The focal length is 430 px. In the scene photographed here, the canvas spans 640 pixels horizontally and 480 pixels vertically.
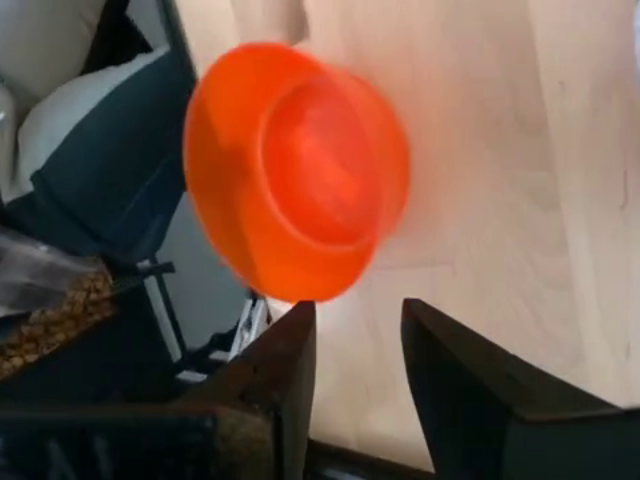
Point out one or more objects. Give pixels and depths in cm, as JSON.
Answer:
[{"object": "orange bowl", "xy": [292, 168], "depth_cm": 23.4}]

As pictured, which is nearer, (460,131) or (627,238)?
(627,238)

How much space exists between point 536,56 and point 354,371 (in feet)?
0.606

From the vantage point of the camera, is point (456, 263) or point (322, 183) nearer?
point (456, 263)

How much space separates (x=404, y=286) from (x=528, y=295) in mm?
57

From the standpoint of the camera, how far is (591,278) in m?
0.161

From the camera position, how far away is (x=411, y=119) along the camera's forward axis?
0.186 m

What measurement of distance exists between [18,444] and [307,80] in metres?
0.196

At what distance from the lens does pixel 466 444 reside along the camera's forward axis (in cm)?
7.0

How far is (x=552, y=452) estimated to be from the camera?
0.049 meters

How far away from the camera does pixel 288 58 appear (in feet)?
0.611

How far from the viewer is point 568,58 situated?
14.5 cm

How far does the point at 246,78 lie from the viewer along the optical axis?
7.83 inches

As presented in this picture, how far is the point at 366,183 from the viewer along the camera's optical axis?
0.685 feet

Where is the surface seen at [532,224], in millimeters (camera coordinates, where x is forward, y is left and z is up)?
(168, -82, 6)

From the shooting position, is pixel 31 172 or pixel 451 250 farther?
pixel 31 172

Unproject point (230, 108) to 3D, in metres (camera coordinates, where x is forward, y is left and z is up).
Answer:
(0.211, 0.044, 0.064)

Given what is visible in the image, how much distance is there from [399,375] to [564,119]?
148mm
